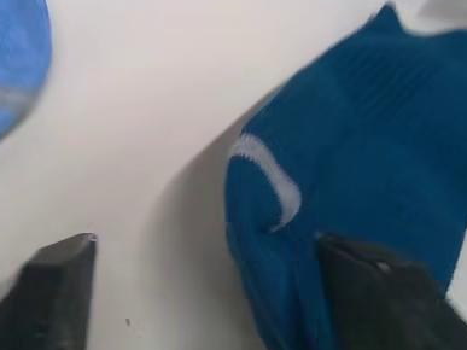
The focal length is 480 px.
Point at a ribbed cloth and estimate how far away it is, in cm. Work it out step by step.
Location: (383, 147)
Edges: (279, 92), (454, 265)
Apparent span = sqrt((454 - 279)**2 + (265 - 92)**2) = 246 px
Actual span ~ 7.1 cm
Depth = focal length * actual span / apparent span = 480 * 7.1 / 246 = 13.9 cm
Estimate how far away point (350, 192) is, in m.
0.134
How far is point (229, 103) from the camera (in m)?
0.161
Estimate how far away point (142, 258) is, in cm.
11.7
